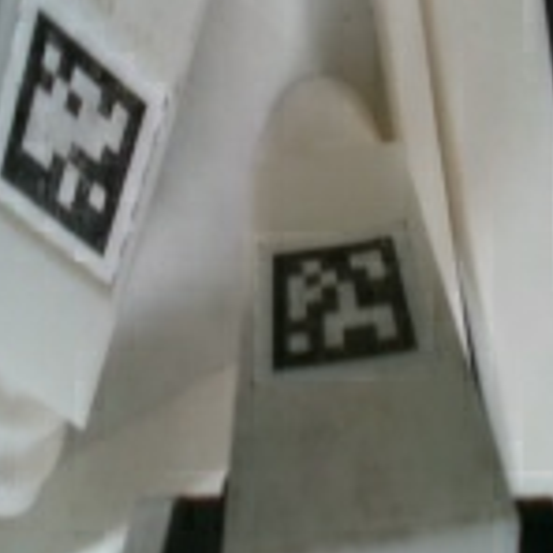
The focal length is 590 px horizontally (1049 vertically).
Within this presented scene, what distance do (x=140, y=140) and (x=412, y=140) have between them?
0.179ft

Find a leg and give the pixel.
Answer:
(364, 338)

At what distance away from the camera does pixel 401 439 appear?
2.72 inches

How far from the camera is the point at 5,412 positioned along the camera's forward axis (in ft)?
0.432

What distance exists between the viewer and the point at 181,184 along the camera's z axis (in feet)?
0.486

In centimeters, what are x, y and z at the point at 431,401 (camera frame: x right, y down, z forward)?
(1.9, 0.9, 7.2)

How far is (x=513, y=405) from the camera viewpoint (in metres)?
0.132

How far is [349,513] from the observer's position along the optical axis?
0.064 meters

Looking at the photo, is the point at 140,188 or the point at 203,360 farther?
the point at 203,360

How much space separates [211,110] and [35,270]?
1.76 inches

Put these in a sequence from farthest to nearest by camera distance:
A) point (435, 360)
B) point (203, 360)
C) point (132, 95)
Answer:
point (203, 360), point (132, 95), point (435, 360)

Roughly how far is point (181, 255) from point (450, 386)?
0.306ft

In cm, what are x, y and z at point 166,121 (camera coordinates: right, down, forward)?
(-2.1, -1.7, 11.5)

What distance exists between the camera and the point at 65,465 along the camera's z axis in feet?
0.544

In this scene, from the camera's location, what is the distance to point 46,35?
10.8 centimetres

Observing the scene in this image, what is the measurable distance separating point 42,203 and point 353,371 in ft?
0.228

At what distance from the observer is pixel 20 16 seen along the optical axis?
0.107m

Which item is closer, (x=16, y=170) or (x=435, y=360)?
(x=435, y=360)
